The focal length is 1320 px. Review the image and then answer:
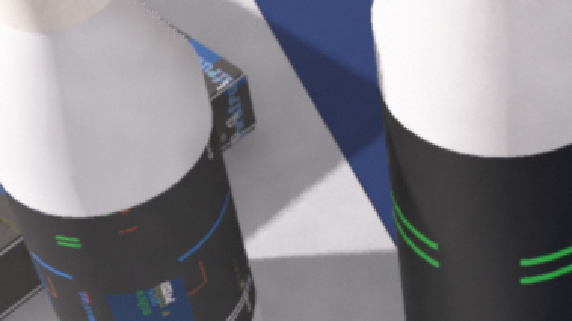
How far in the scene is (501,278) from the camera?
1.032 feet

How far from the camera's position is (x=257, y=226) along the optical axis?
0.42 metres

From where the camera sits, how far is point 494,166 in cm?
28.7

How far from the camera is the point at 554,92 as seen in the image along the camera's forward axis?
271mm

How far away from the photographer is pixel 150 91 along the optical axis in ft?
1.00

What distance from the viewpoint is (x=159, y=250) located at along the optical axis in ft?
1.08

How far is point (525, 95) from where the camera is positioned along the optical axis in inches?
10.66

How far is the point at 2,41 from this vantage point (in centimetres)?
30.2
